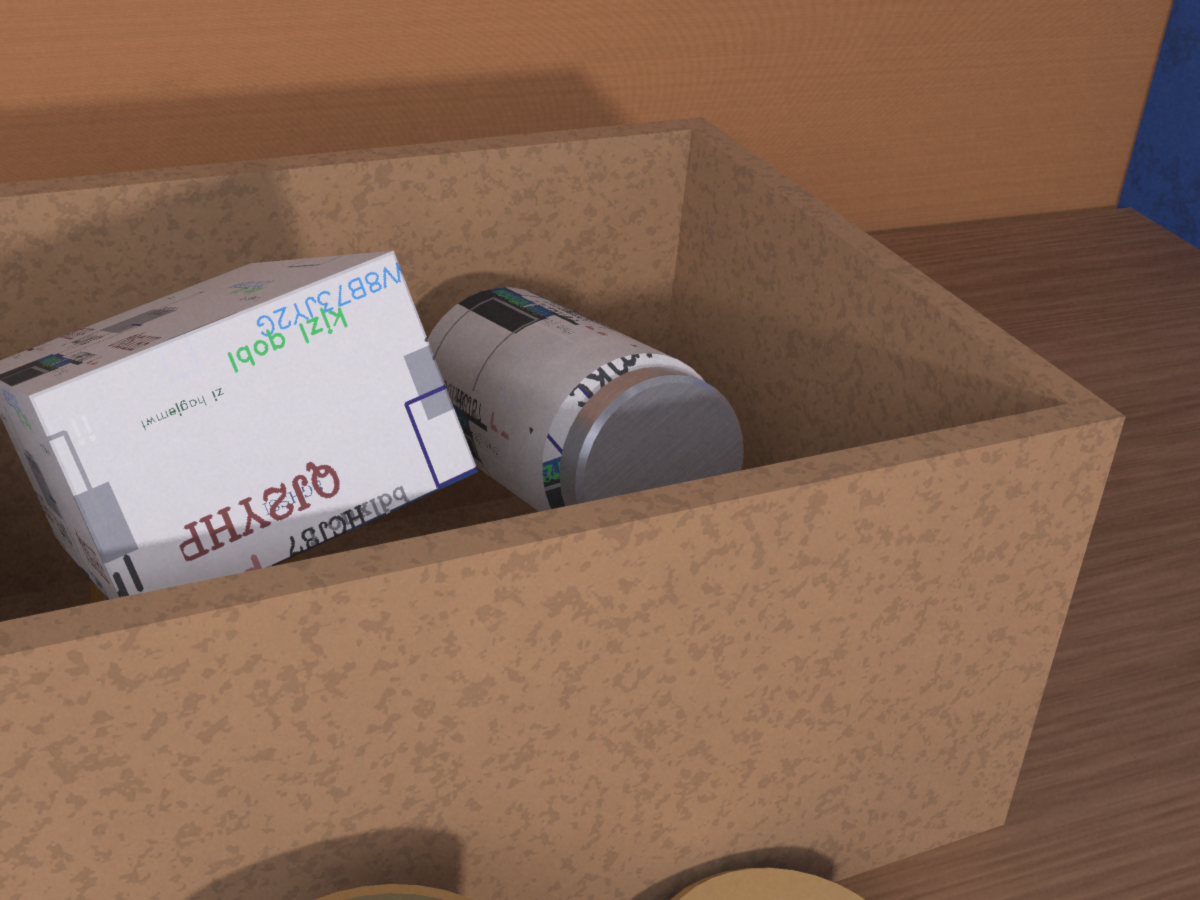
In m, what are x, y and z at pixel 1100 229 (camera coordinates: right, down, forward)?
(0.329, -0.145, 1.059)

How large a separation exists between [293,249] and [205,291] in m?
0.09

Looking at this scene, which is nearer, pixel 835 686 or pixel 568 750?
pixel 568 750

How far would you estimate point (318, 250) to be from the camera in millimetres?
617

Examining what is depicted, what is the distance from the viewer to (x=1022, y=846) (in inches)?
22.34

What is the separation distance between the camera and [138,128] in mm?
811

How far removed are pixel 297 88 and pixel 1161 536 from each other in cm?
48.3

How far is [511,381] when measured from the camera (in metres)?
0.55

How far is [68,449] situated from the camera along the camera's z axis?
39.7 cm

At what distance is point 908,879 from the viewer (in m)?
0.55

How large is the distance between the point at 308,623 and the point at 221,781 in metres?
0.05

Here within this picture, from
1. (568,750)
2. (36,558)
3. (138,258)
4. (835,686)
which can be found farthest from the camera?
(36,558)

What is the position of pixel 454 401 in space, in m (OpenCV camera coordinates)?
(-0.053, -0.018, 0.585)

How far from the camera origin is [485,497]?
717mm

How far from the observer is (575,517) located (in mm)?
415

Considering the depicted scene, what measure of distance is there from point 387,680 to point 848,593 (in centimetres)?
14.3

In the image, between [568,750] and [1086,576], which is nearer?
[568,750]
